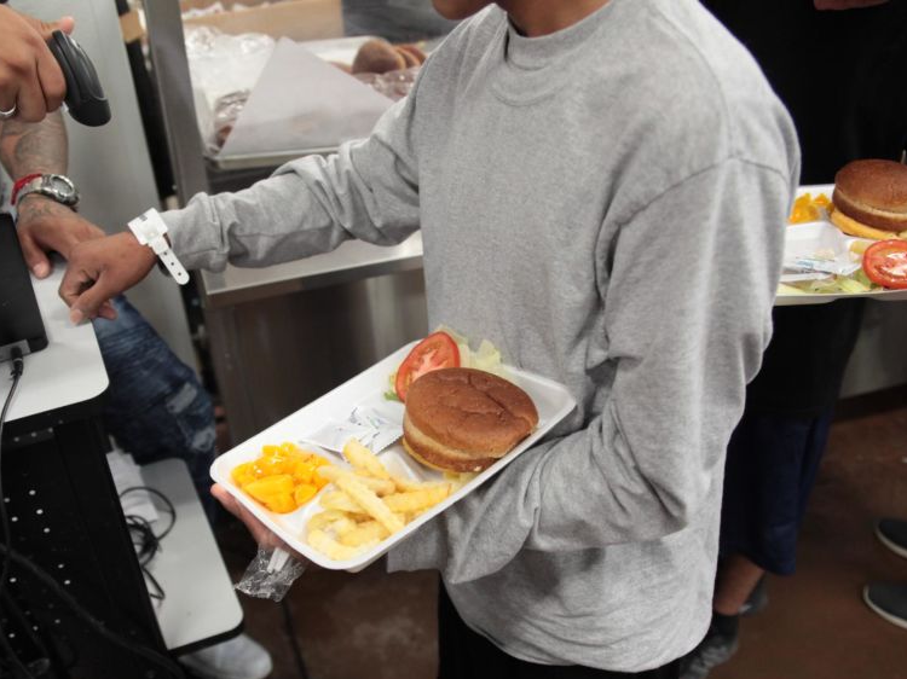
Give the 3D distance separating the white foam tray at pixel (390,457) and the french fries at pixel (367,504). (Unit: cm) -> 7.5
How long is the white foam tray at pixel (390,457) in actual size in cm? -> 25.2
